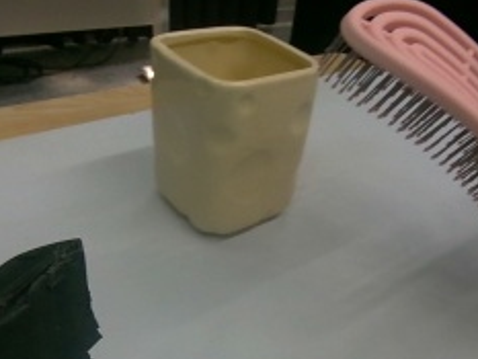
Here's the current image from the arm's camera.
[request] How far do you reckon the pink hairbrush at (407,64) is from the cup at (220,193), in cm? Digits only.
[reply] 14
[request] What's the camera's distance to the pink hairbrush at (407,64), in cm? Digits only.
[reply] 17
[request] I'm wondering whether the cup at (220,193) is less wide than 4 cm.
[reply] No
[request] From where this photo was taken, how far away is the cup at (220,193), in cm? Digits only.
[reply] 27
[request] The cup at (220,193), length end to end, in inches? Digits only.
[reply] 5
